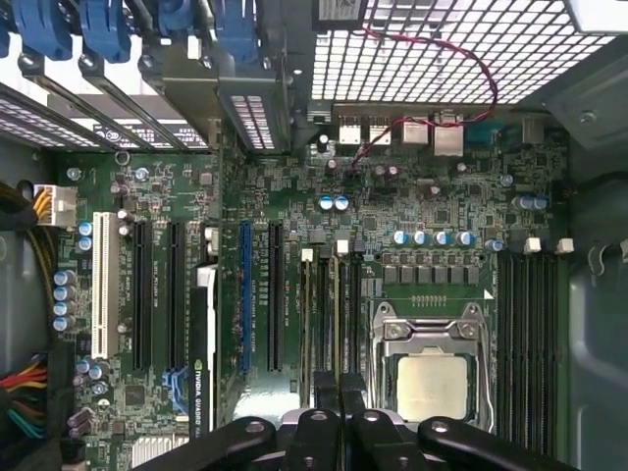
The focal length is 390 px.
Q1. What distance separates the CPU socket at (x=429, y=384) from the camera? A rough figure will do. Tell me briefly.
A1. Somewhere near 24 cm.

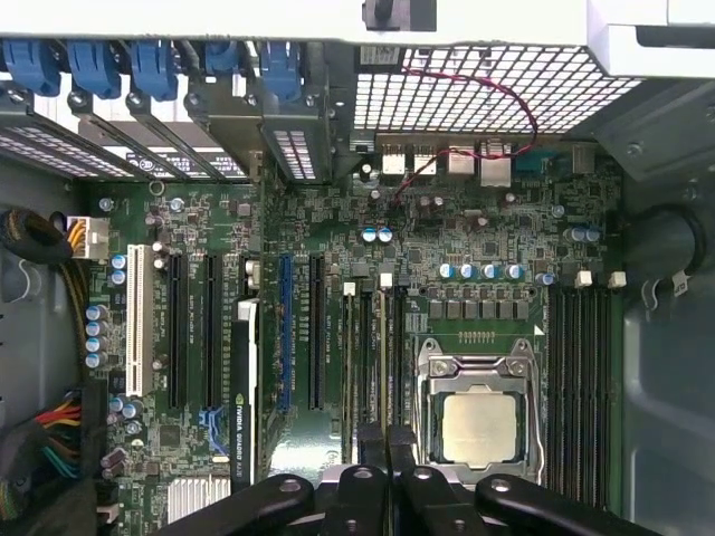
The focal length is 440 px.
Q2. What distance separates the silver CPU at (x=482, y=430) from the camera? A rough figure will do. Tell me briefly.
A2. Somewhere near 26 cm.

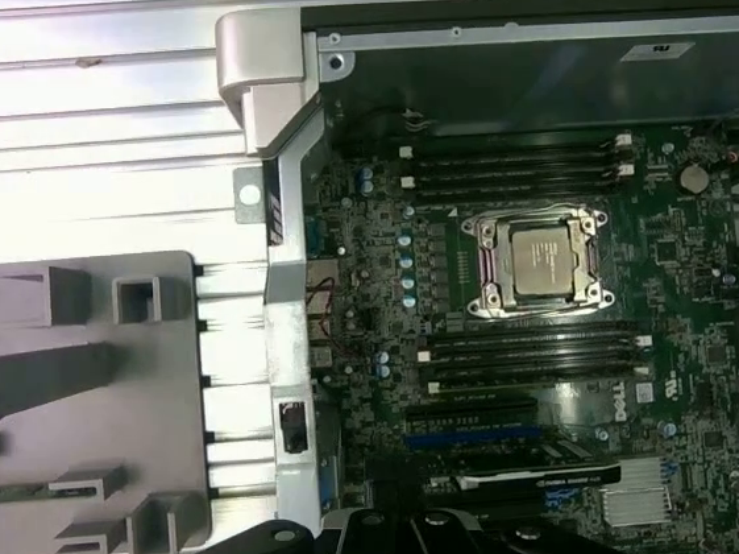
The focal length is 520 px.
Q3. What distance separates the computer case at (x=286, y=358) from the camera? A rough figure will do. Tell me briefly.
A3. Somewhere near 20 cm.

